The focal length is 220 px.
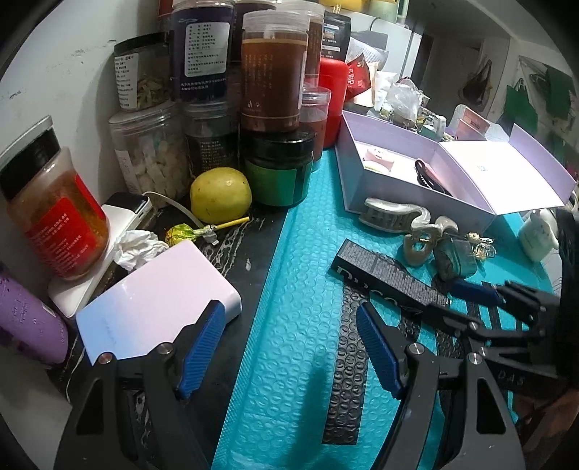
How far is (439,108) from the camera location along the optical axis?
2104 mm

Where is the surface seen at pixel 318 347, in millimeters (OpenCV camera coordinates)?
(22, 74, 146)

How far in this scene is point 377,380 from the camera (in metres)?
0.13

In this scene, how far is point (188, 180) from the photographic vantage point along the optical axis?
0.22m

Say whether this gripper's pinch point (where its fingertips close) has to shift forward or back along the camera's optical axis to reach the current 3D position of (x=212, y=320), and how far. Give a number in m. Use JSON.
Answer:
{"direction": "back", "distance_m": 0.032}

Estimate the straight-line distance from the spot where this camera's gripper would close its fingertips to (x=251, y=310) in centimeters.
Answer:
4.4

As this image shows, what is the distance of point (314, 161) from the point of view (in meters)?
0.28

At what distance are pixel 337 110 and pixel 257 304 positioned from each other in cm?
30.5

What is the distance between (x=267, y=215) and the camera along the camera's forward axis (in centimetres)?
23.1

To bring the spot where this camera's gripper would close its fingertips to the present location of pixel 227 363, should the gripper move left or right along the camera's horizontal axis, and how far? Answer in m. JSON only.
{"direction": "left", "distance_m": 0.042}

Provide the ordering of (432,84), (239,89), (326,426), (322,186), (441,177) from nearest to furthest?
1. (326,426)
2. (239,89)
3. (322,186)
4. (441,177)
5. (432,84)

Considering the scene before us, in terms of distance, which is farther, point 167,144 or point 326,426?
point 167,144

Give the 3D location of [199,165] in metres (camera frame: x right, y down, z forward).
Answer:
(-0.089, -0.080, 0.202)

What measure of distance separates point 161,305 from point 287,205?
164mm

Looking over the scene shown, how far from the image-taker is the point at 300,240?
0.21 metres

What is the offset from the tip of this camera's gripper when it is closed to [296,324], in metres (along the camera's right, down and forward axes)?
(0.006, 0.024, 0.026)

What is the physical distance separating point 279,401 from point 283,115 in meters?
0.23

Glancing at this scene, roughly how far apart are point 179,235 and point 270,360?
12.3 centimetres

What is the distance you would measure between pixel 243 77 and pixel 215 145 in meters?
0.07

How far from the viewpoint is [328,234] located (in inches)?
8.58

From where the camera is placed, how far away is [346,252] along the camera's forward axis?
7.10 inches

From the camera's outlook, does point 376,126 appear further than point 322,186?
Yes

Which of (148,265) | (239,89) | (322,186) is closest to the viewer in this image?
(148,265)

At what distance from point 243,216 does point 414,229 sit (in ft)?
0.55

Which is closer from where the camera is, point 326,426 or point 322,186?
point 326,426

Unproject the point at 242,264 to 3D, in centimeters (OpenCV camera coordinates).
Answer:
(-4.0, 1.7, 18.9)

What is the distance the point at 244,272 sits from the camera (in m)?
0.18
